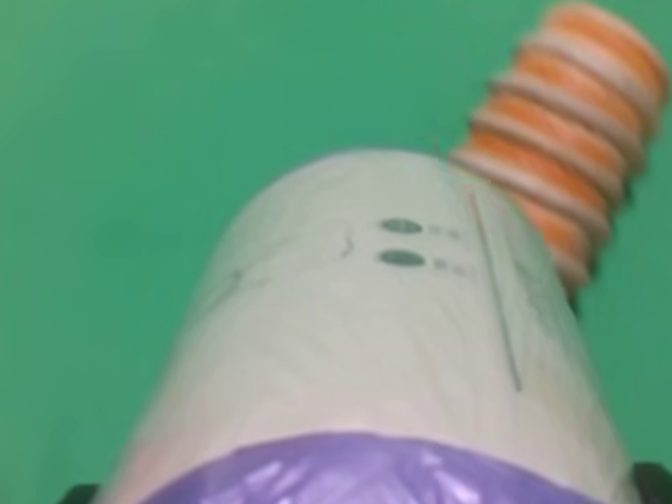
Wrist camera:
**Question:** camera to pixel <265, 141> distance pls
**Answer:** Pixel <265, 141> sits about 15.0 in away.

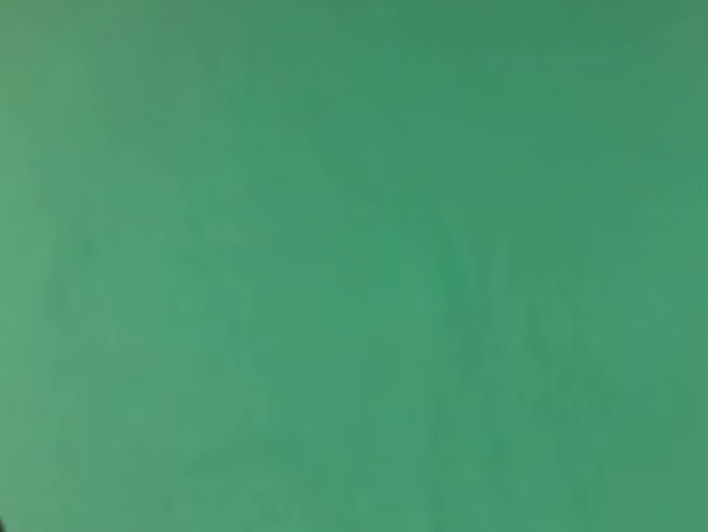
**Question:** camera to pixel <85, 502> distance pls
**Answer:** Pixel <85, 502> sits about 16.2 in away.

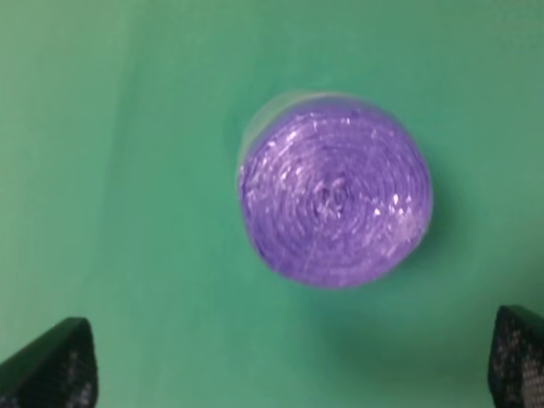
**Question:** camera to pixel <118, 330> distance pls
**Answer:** Pixel <118, 330> sits about 12.1 in away.

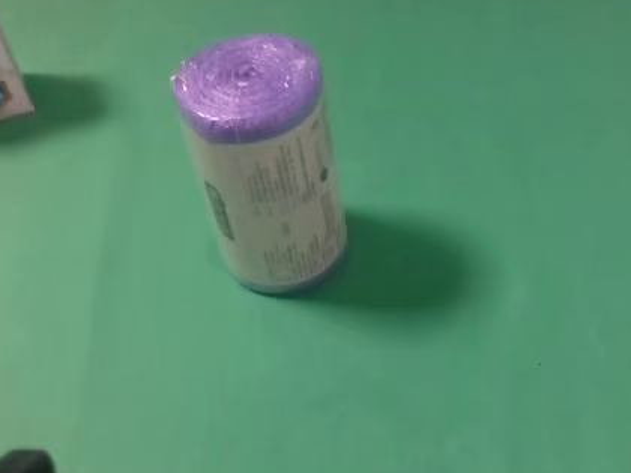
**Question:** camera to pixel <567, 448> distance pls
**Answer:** Pixel <567, 448> sits about 15.5 in away.

